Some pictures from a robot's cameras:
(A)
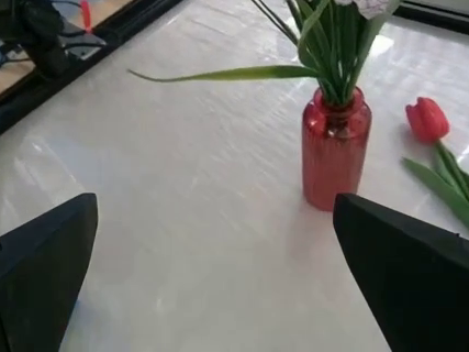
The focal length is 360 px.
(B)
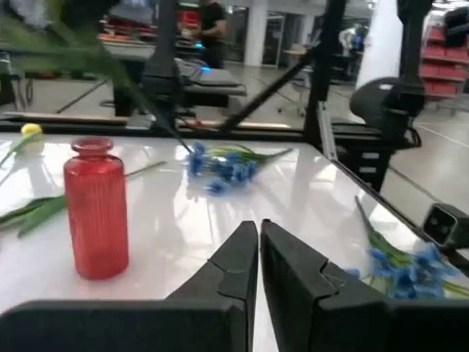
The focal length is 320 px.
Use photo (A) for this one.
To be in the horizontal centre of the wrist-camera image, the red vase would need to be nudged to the left.
